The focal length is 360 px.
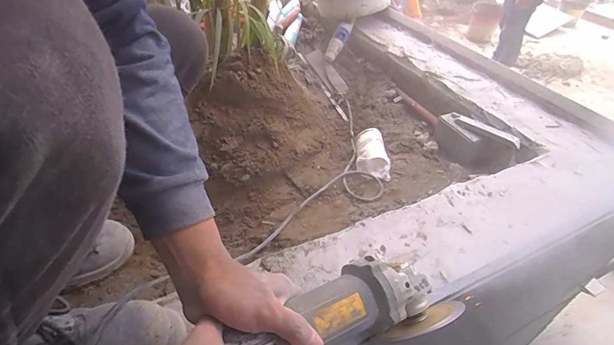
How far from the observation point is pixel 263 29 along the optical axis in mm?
834

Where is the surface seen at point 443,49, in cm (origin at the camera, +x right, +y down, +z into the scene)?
(42.6, -38.5, 111.6)

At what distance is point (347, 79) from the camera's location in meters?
1.204

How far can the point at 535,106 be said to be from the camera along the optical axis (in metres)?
0.899

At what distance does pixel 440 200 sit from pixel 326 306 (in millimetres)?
366

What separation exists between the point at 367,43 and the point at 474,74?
14.94 inches

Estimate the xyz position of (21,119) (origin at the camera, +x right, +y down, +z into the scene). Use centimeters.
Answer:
(-8.6, -1.6, 10.7)

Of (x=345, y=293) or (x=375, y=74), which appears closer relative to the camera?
(x=345, y=293)

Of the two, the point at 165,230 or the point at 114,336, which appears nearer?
the point at 165,230

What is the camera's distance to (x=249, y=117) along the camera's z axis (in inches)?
32.42

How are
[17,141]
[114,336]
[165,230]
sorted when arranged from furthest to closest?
1. [114,336]
2. [165,230]
3. [17,141]

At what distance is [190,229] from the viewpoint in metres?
0.314

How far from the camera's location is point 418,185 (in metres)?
0.814

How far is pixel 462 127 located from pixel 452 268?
46.6 centimetres

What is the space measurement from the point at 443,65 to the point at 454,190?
585 millimetres

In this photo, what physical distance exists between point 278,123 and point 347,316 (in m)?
0.568

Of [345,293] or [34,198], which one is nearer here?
[34,198]

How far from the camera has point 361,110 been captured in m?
1.086

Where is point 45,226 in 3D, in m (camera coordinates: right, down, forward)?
(-0.096, 0.020, 0.131)

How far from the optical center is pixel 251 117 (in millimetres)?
825

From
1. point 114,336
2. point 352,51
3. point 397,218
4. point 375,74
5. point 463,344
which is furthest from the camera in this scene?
point 463,344

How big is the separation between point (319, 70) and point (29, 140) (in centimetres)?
118.1

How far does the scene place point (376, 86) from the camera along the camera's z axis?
1139mm
